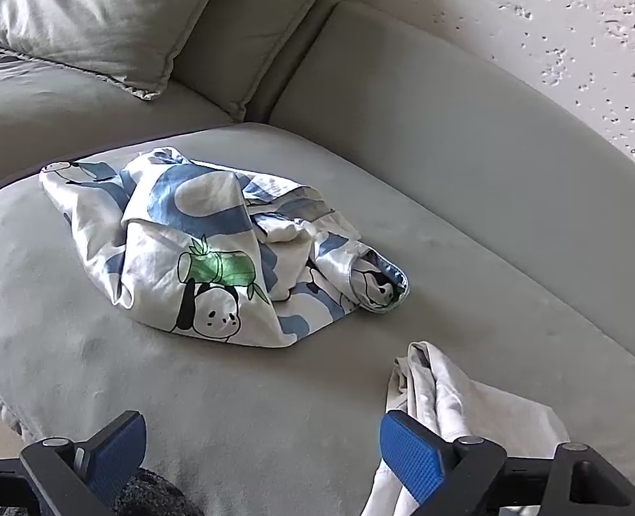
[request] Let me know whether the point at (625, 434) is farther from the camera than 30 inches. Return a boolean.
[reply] False
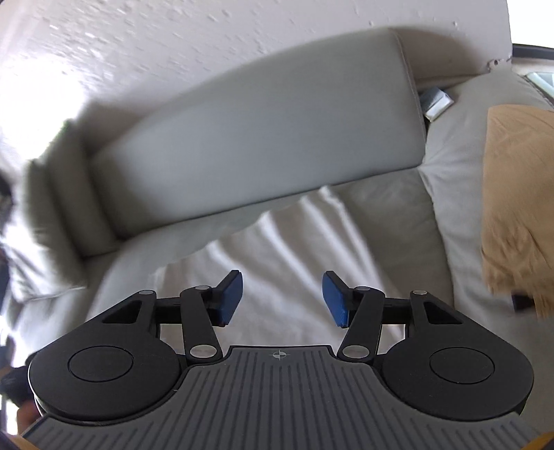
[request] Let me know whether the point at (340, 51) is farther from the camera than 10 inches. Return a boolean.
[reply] True
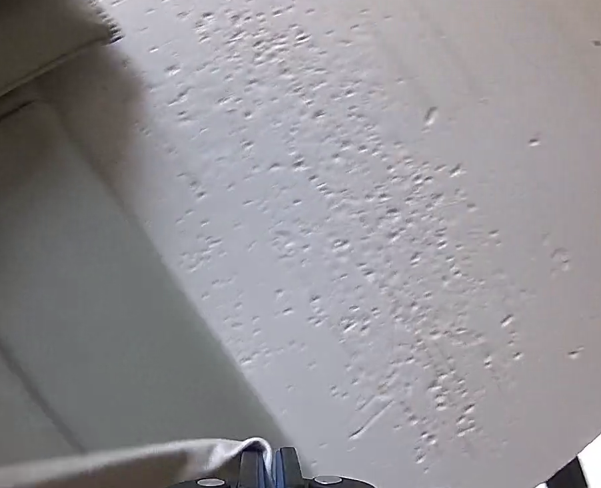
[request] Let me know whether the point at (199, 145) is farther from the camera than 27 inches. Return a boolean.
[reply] True
